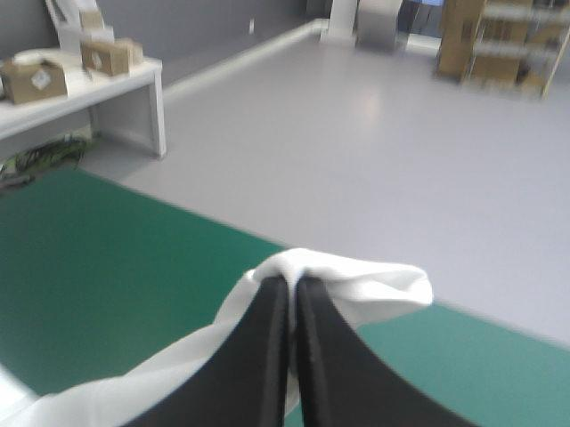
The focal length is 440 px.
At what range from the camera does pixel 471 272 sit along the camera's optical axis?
196.8 centimetres

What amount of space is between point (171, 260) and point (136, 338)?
0.612ft

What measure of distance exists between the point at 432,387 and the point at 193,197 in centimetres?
188.2

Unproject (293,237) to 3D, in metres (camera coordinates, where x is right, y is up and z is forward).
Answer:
(0.045, -0.217, 2.111)

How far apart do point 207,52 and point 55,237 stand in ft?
11.556

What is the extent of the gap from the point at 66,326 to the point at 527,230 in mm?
2253

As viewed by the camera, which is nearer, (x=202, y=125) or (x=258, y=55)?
(x=202, y=125)

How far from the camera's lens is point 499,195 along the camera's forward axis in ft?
8.459

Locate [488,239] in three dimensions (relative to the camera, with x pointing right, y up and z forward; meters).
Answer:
(1.011, -0.232, 2.191)

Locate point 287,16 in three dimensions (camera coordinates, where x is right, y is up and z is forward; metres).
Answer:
(0.040, 2.192, 5.481)

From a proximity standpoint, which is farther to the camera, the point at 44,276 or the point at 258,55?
the point at 258,55

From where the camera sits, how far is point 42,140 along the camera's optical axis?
2.603 meters

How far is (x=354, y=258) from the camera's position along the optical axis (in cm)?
200.5

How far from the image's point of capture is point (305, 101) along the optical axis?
11.977 ft

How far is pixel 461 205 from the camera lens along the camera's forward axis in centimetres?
245.3

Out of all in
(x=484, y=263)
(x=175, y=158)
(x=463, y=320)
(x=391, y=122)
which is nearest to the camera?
(x=463, y=320)

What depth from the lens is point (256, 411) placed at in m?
0.062

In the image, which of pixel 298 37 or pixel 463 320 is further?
pixel 298 37

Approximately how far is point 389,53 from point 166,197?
366.6 centimetres

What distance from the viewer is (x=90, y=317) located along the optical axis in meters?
0.714

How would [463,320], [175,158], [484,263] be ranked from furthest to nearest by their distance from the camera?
[175,158], [484,263], [463,320]

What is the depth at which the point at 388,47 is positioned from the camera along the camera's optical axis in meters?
5.040

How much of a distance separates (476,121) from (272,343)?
382.9 cm
